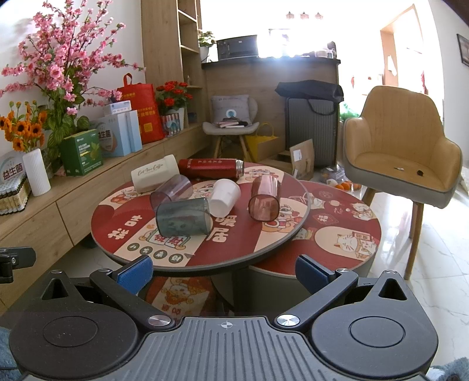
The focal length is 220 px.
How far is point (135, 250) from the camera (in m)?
0.371
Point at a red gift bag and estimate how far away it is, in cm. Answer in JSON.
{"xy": [140, 94], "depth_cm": 118.4}
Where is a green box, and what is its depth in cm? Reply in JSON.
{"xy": [80, 150], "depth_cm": 80.4}
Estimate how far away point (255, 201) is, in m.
0.418
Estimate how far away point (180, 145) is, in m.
1.630
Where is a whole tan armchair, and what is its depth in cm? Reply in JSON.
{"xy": [398, 151], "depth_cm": 82.8}
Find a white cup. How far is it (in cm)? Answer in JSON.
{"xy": [227, 192], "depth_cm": 45.3}
